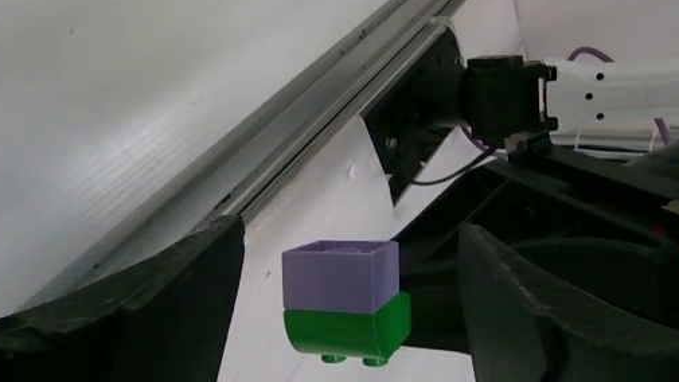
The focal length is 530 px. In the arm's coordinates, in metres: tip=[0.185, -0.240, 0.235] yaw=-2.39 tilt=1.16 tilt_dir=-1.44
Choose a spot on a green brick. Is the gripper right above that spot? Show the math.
Green brick: at (375, 335)
Where the gripper would land: (23, 189)
Error right in the picture ≈ 0.020 m
Error up in the picture ≈ -0.037 m
Picture right, in the arm's axes = (cos(yaw), sin(yaw)) = (cos(-2.39), sin(-2.39)) = (-0.731, -0.683)
Picture up, in the arm's axes = (-sin(yaw), cos(yaw)) = (0.683, -0.731)
Move = error right · picture right + error up · picture up = 0.020 · (-0.731, -0.683) + (-0.037) · (0.683, -0.731) = (-0.040, 0.013) m
Target = tip + move = (0.185, -0.240) + (-0.040, 0.013) = (0.145, -0.227) m
Length of the move = √((-0.040)² + 0.013²) = 0.042 m
Lined up (within 0.02 m)? 0.042 ≥ 0.02, so no
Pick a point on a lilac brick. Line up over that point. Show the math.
Lilac brick: at (328, 275)
Where the gripper would land: (23, 189)
Error right in the picture ≈ 0.012 m
Error up in the picture ≈ -0.018 m
Picture right, in the arm's axes = (cos(yaw), sin(yaw)) = (cos(-2.39), sin(-2.39)) = (-0.731, -0.683)
Picture up, in the arm's axes = (-sin(yaw), cos(yaw)) = (0.683, -0.731)
Move = error right · picture right + error up · picture up = 0.012 · (-0.731, -0.683) + (-0.018) · (0.683, -0.731) = (-0.021, 0.005) m
Target = tip + move = (0.185, -0.240) + (-0.021, 0.005) = (0.164, -0.235) m
Length of the move = √((-0.021)² + 0.005²) = 0.022 m
Lined up to begin with (within 0.02 m)? 0.022 ≥ 0.02, so no
